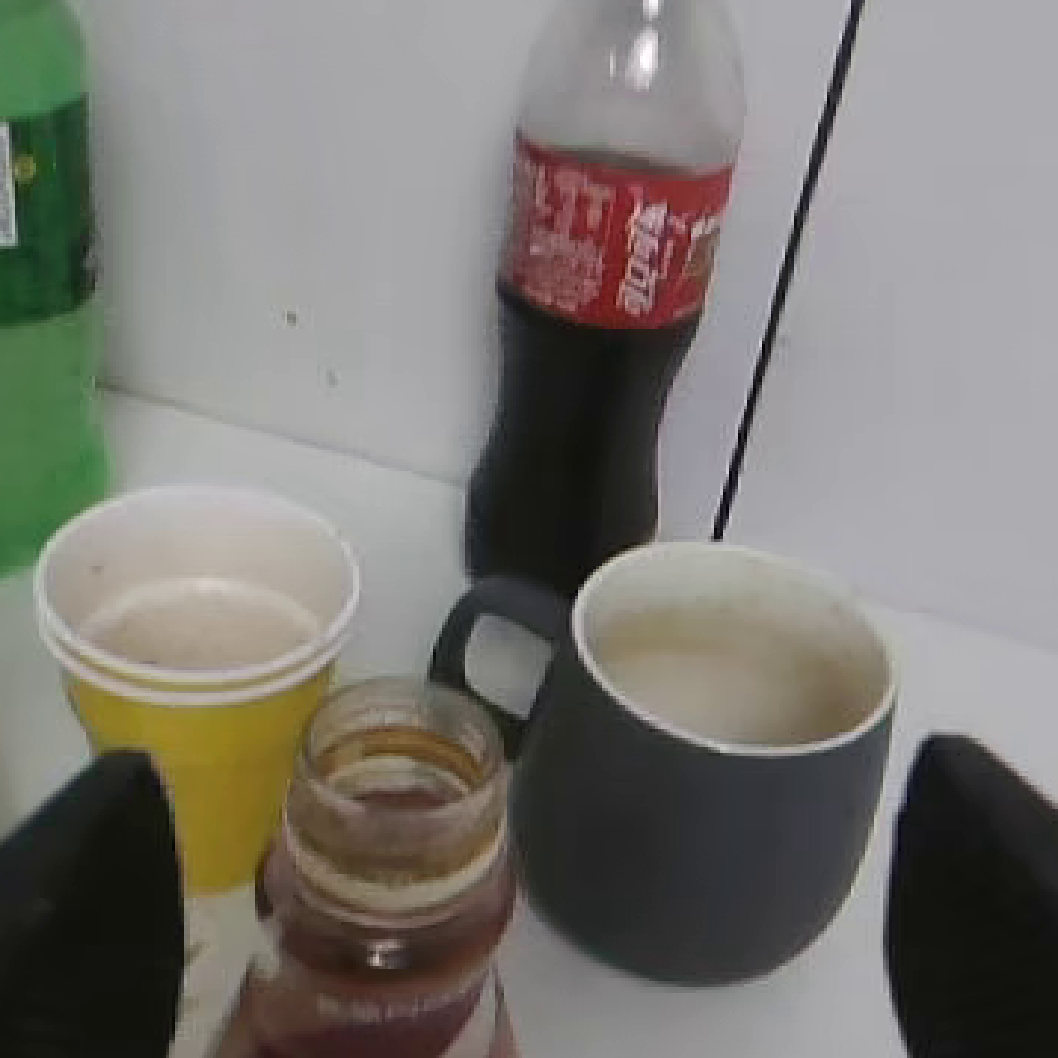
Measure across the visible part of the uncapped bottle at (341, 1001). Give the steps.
True span: about 4.0 cm
Opposite edges: (235, 1001), (505, 1001)
Span in the image = 505 - 235 = 270 px
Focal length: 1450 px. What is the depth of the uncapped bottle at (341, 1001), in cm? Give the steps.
Distance from the camera = focal length * true span / span in the image = 1450 * 4.0 / 270 = 21.5 cm
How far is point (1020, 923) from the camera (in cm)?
9.7
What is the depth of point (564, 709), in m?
0.33
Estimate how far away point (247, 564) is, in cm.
36.3
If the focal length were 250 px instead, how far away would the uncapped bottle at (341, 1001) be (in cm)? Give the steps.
Distance from the camera = focal length * true span / span in the image = 250 * 4.0 / 270 = 3.7 cm
